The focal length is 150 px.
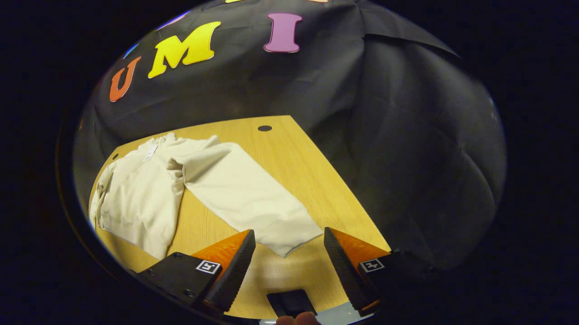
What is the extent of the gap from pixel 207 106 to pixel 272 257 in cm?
68.6

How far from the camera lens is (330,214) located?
25.0cm

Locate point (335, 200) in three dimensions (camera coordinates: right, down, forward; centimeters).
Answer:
(9.1, 7.9, 27.8)

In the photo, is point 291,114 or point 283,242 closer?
point 283,242

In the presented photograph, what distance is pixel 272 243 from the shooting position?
19.3 centimetres

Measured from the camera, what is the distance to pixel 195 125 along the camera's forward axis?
22.63 inches

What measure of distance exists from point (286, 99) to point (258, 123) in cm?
20.1

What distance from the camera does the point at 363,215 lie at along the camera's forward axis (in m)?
0.248

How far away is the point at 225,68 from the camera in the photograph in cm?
43.3

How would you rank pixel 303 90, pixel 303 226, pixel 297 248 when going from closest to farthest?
pixel 297 248
pixel 303 226
pixel 303 90

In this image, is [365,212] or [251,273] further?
[365,212]

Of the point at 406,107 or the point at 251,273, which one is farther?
the point at 406,107

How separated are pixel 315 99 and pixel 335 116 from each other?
14.6 cm

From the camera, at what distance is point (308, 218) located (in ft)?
0.767

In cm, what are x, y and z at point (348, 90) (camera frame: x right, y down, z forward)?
(29.4, -43.6, 60.2)

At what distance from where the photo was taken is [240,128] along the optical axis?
52.6 cm

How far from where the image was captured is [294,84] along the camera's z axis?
569 mm

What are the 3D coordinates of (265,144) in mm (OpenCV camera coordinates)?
(-75, -75, 430)

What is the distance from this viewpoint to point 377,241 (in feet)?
0.639

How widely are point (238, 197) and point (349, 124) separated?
0.677 m

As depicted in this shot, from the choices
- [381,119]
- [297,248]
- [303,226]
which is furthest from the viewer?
[381,119]

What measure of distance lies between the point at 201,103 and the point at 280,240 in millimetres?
678

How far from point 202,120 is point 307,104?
20.42 inches
